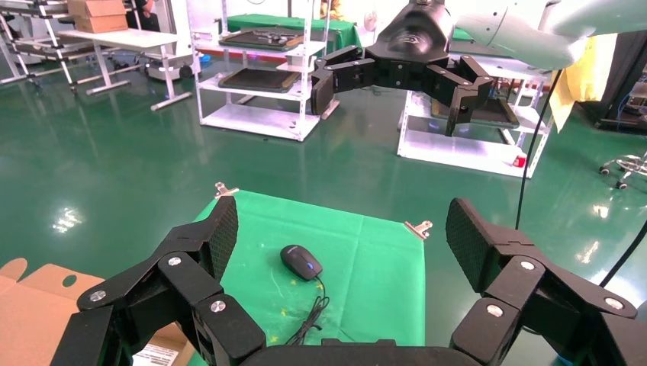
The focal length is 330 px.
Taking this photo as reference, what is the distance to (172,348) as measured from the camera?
1.794 ft

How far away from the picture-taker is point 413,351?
71 mm

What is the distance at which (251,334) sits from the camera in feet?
0.25
